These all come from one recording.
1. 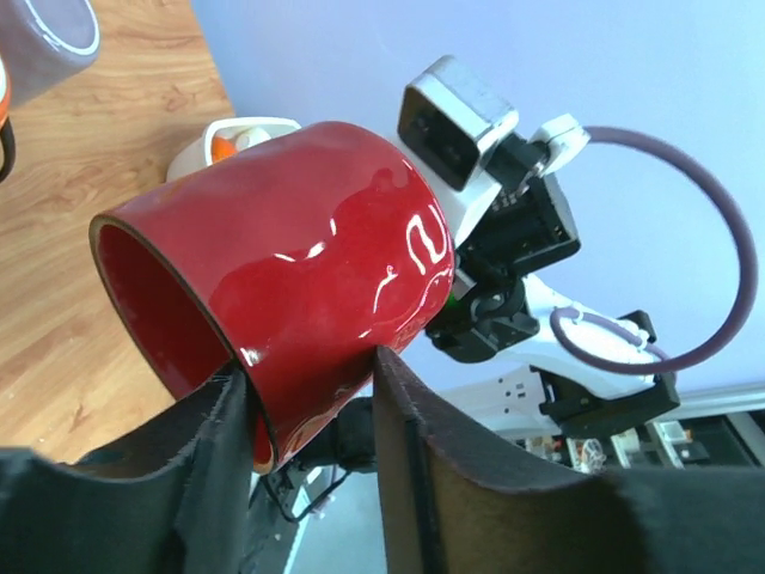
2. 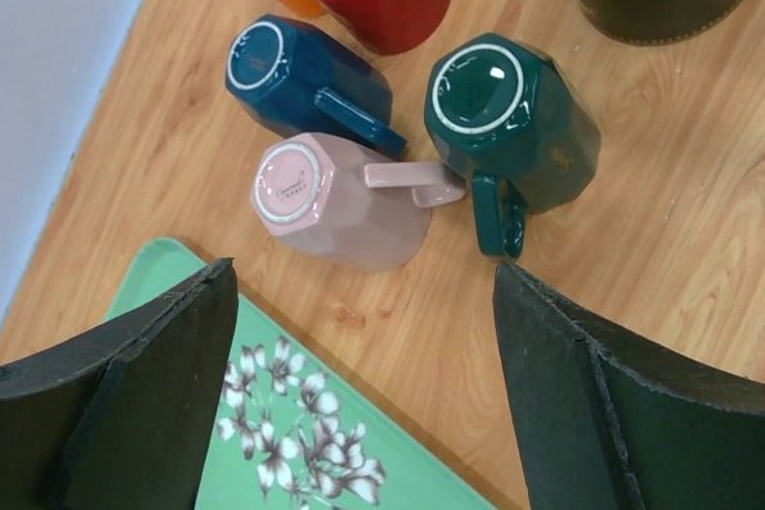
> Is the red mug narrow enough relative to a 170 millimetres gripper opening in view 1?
yes
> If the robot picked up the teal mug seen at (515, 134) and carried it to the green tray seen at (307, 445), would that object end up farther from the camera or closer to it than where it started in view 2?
farther
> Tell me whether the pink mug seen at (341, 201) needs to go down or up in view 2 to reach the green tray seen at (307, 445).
down
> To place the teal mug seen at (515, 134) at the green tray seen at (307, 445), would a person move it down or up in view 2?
down
